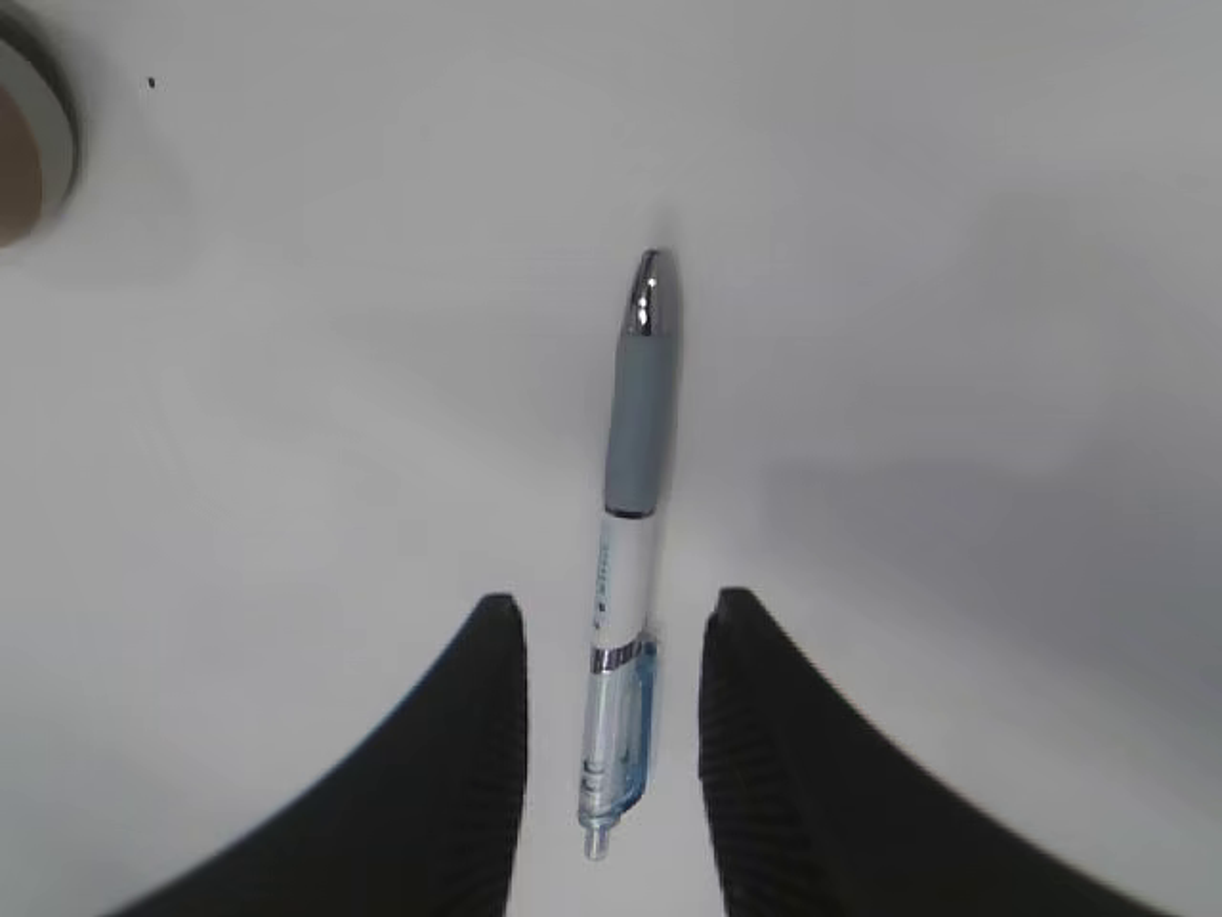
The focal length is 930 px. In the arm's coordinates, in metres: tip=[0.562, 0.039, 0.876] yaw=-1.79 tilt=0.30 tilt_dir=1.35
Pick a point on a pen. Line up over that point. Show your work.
Pen: pixel (617, 698)
Where the gripper would land: (718, 388)
Gap right in the picture ≈ -0.017 m
Gap up in the picture ≈ -0.072 m
Picture right, in the arm's axes = (cos(yaw), sin(yaw)) = (cos(-1.79), sin(-1.79)) = (-0.217, -0.976)
Picture up, in the arm's axes = (-sin(yaw), cos(yaw)) = (0.976, -0.217)
Move = gap right × picture right + gap up × picture up = -0.017 × (-0.217, -0.976) + (-0.072) × (0.976, -0.217) = (-0.067, 0.032) m
New position = tip + move = (0.562, 0.039) + (-0.067, 0.032) = (0.495, 0.071) m
Length of the move = √((-0.067)² + 0.032²) = 0.074 m
Lined up already (within 0.02 m)? 0.074 ≥ 0.02, so no
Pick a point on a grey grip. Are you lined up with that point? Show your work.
Grey grip: pixel (642, 415)
Where the gripper would land: (718, 388)
Gap right in the picture ≈ -0.015 m
Gap up in the picture ≈ -0.003 m
Picture right, in the arm's axes = (cos(yaw), sin(yaw)) = (cos(-1.79), sin(-1.79)) = (-0.217, -0.976)
Picture up, in the arm's axes = (-sin(yaw), cos(yaw)) = (0.976, -0.217)
Move = gap right × picture right + gap up × picture up = -0.015 × (-0.217, -0.976) + (-0.003) × (0.976, -0.217) = (0.000, 0.015) m
New position = tip + move = (0.562, 0.039) + (0.000, 0.015) = (0.562, 0.054) m
Length of the move = √(0.000² + 0.015²) = 0.015 m
Lined up (within 0.02 m)? 0.015 < 0.02, so yes
